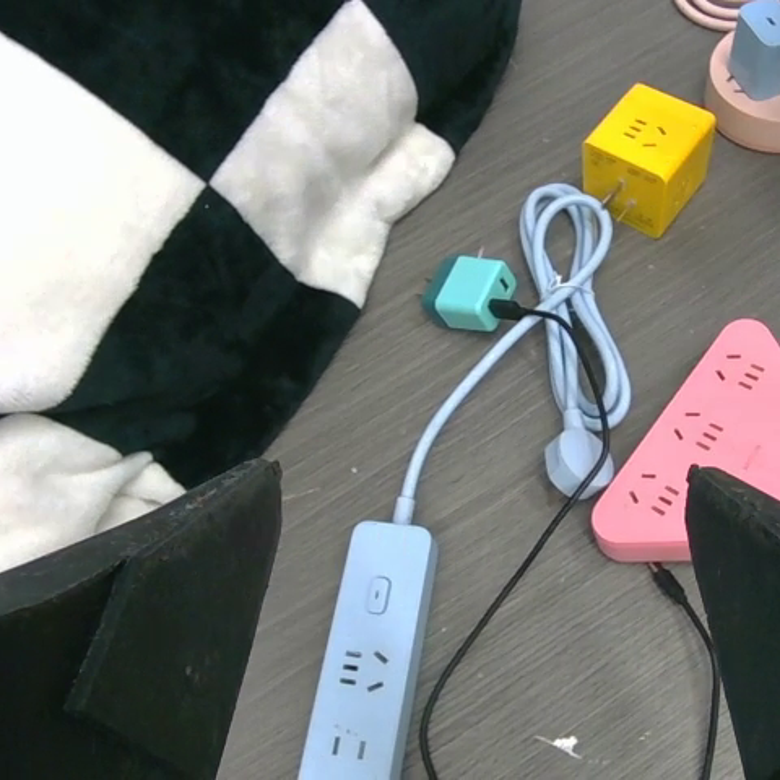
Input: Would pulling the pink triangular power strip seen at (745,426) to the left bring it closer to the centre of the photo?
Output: Yes.
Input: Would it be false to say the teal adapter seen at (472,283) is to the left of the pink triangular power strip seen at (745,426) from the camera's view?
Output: No.
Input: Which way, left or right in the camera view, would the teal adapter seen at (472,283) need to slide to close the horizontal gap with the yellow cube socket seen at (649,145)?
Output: Right.
